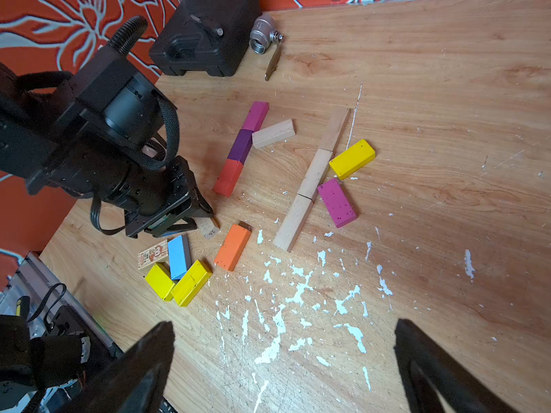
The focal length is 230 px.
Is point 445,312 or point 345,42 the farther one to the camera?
point 345,42

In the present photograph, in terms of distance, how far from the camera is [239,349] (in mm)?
304

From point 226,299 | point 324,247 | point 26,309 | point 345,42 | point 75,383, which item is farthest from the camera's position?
point 26,309

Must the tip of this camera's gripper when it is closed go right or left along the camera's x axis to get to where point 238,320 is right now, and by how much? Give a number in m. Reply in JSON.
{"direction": "left", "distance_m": 0.054}

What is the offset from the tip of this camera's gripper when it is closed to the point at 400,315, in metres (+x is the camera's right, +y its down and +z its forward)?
(0.134, 0.064, 0.156)

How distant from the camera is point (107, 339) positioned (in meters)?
0.39

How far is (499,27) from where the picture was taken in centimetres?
32.8

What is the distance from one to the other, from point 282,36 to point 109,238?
1.722 feet

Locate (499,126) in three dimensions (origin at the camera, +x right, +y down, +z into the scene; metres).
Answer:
(0.285, -0.095, 0.280)

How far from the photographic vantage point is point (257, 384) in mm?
282

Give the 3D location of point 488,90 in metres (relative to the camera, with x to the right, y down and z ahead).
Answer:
(0.292, -0.148, 0.301)

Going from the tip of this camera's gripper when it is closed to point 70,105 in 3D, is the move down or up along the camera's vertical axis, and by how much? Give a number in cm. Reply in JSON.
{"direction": "up", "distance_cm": 13.0}

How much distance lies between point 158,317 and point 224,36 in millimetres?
502

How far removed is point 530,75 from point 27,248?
96.2 centimetres

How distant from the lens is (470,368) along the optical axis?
21.7 cm

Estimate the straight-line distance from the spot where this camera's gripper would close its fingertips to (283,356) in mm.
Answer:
221

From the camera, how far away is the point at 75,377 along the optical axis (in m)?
0.36

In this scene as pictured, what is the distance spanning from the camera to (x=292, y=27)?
19.98 inches

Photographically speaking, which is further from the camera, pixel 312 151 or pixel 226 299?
pixel 312 151

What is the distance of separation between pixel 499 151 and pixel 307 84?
1.008 feet

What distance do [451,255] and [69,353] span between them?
53.1cm

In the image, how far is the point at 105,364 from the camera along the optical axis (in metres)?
0.36

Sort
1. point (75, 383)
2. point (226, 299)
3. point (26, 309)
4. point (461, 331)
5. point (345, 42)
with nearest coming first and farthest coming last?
point (461, 331) < point (226, 299) < point (75, 383) < point (345, 42) < point (26, 309)

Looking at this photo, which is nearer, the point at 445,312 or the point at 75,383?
the point at 445,312

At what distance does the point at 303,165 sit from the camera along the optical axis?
0.37 meters

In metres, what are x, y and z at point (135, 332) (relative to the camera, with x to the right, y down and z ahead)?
(-0.215, 0.181, 0.371)
